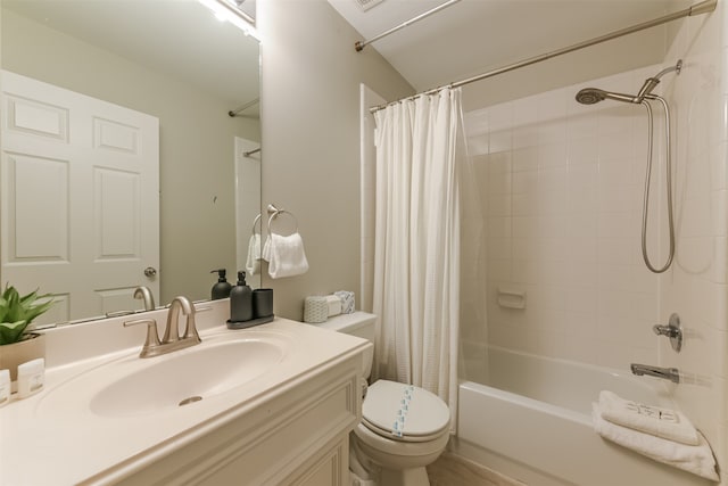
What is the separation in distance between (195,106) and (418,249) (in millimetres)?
1162

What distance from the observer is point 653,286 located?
1579mm

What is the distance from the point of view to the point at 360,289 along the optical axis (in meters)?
1.67

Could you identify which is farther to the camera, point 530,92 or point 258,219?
point 530,92

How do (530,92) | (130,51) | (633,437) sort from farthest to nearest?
(530,92)
(633,437)
(130,51)

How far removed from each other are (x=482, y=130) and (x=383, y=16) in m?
1.06

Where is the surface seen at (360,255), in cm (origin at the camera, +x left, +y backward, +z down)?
(2, -167, 8)

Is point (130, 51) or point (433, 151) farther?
point (433, 151)

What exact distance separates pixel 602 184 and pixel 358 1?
1774 mm

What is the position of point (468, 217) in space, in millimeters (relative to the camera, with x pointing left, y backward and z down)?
(-585, -1543, -141)

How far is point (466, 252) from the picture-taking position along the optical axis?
60.3 inches

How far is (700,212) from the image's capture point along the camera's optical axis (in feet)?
3.49

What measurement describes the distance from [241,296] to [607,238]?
2.08 m

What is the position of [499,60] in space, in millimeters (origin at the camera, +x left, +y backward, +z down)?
(-944, -1906, -1264)

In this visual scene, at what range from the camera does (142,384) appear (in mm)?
695

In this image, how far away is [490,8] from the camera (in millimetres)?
1441

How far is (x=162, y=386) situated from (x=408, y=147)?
1.48 m

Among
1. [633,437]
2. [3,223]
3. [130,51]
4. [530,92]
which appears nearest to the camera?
[3,223]

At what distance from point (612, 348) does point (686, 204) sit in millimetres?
941

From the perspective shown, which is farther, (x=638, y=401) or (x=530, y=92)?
(x=530, y=92)

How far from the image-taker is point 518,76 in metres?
1.93

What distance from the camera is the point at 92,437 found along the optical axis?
0.43 meters

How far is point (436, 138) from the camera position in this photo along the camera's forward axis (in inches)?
56.7
